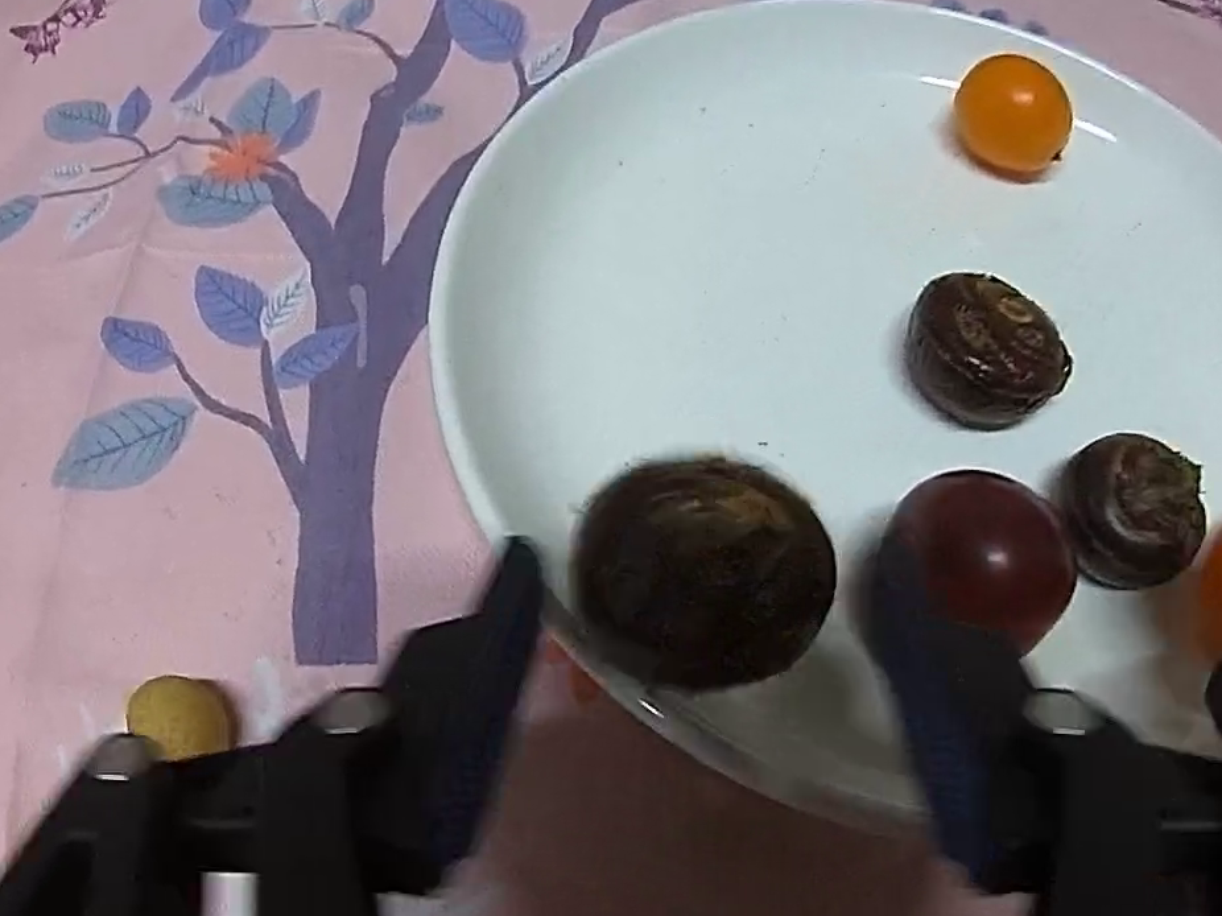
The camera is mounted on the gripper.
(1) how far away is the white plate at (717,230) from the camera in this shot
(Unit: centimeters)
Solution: From the viewpoint of this photo, the white plate at (717,230) is 22.5 cm away.
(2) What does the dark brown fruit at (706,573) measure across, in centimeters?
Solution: The real width of the dark brown fruit at (706,573) is roughly 4.1 cm.
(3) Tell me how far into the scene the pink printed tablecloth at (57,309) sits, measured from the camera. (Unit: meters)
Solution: The depth of the pink printed tablecloth at (57,309) is 0.196 m.
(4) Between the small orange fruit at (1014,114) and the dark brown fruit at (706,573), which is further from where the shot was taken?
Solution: Depth comparison of the dark brown fruit at (706,573) and the small orange fruit at (1014,114): the farther is the small orange fruit.
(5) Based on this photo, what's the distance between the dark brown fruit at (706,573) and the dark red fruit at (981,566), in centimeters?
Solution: The distance from the dark brown fruit at (706,573) to the dark red fruit at (981,566) is 5.1 cm.
